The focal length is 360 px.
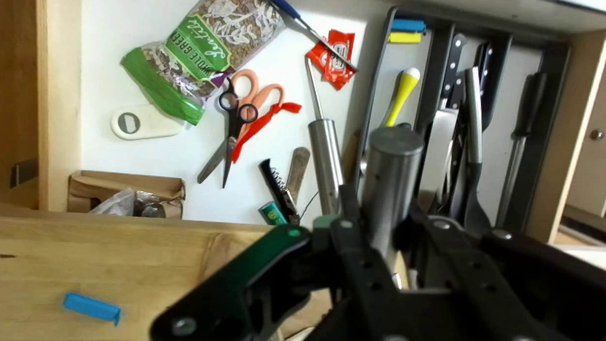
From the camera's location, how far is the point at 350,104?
58.9 cm

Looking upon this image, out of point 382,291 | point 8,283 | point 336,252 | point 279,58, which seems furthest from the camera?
point 279,58

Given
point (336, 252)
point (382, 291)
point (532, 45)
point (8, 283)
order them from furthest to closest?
point (532, 45)
point (8, 283)
point (336, 252)
point (382, 291)

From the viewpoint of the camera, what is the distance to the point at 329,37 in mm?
560

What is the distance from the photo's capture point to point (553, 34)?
1.948 ft

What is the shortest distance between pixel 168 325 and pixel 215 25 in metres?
0.465

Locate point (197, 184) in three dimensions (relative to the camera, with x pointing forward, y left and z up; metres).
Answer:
(0.573, 0.167, -0.021)

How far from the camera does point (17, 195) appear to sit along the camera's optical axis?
0.474 m

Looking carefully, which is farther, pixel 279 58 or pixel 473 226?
pixel 473 226

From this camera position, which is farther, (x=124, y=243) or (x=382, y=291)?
(x=124, y=243)

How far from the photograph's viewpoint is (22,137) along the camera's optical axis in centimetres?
118.8

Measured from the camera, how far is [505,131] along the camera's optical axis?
64.9cm

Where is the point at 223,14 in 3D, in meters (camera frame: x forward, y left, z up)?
(0.478, 0.106, 0.207)

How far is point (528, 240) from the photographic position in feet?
0.385

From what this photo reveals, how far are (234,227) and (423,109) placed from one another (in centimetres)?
37.6

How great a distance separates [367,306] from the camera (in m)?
0.080

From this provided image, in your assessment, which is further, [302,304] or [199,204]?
[199,204]

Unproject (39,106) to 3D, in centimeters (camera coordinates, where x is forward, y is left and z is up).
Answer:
(42.8, 31.1, 7.6)

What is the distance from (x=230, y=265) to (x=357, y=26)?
53.6cm

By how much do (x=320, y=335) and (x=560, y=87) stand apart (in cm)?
69.4

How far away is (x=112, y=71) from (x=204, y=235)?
0.944 ft

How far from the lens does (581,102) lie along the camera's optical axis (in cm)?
57.4

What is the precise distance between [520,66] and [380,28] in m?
0.268
